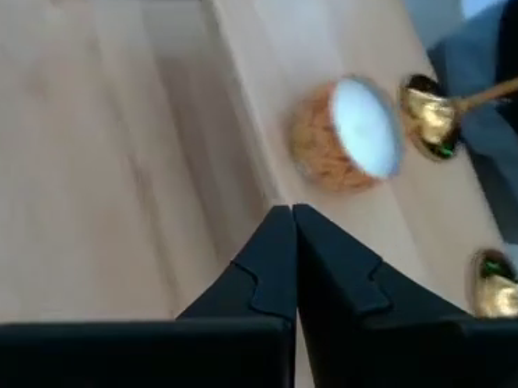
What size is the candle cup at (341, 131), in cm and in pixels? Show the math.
Real size ≈ 5.8 cm
Edges: (326, 84), (361, 190)
Size in the image = sqrt((361 - 326)^2 + (190 - 84)^2) = 112 px
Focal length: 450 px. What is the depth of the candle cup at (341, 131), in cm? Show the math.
Distance = focal length * real size / size in the image = 450 * 5.8 / 112 = 23.3 cm
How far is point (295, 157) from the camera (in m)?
0.243
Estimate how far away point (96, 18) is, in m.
0.367
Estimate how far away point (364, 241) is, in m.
0.262
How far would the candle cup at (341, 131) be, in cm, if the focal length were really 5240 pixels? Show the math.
Distance = focal length * real size / size in the image = 5240 * 5.8 / 112 = 271.4 cm
